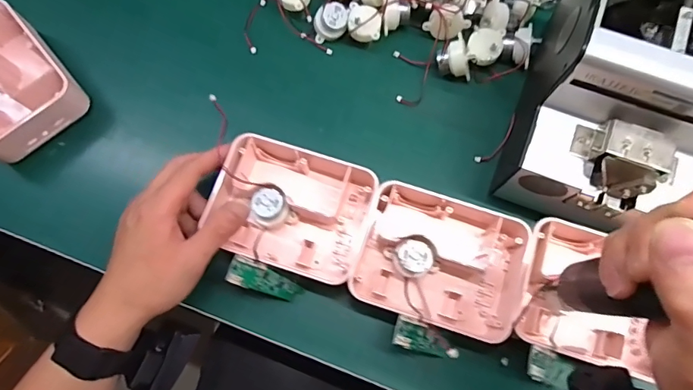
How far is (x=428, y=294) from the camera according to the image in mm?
378

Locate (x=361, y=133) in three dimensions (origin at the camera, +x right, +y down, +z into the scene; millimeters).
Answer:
(14, -60, 438)

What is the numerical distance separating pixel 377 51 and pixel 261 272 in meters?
0.242

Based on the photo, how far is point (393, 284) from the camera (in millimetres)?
382

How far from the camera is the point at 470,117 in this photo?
16.63 inches

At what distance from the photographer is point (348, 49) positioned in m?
0.445

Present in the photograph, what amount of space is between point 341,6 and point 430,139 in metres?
0.152

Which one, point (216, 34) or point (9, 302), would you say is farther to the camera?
point (9, 302)

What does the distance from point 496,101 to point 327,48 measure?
17.1 cm

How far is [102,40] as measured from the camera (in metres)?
0.482

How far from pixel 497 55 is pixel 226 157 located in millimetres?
261

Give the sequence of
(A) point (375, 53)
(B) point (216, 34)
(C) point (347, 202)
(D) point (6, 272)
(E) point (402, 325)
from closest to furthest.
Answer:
(E) point (402, 325)
(C) point (347, 202)
(A) point (375, 53)
(B) point (216, 34)
(D) point (6, 272)

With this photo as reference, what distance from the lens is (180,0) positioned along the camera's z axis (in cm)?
49.2

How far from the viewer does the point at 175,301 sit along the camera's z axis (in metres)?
0.338

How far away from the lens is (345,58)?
0.446m

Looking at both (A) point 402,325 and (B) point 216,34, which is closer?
(A) point 402,325

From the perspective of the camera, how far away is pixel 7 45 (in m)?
0.436

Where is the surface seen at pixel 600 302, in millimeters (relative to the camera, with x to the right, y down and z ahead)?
(153, 64, 270)

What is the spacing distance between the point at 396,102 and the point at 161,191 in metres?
0.228

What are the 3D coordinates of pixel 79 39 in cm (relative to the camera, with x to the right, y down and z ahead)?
(-28.1, -16.4, 47.3)

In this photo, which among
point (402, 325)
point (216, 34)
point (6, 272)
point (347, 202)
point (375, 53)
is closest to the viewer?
point (402, 325)

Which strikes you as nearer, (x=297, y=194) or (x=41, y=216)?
(x=297, y=194)

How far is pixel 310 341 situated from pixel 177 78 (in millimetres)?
324
